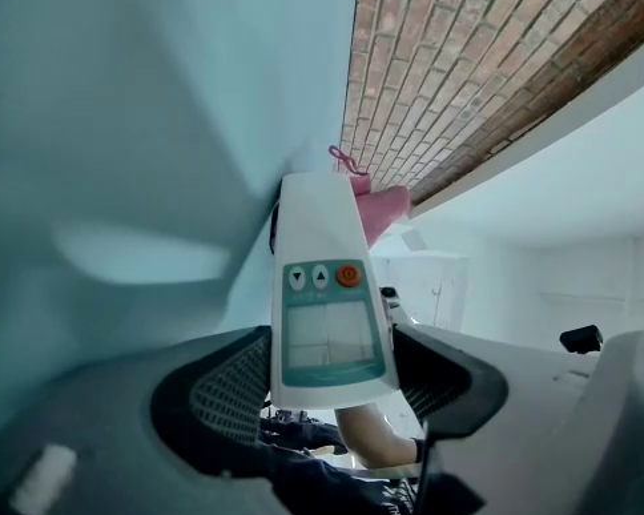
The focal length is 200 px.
camera range to the remote at pixel (325, 294) (centimetres):
10.0
distance the cloth at pixel (381, 206) to the remote at pixel (325, 294) (centimetres):
10.4
the cloth at pixel (381, 206) depth from viewpoint (centimetres):
16.7
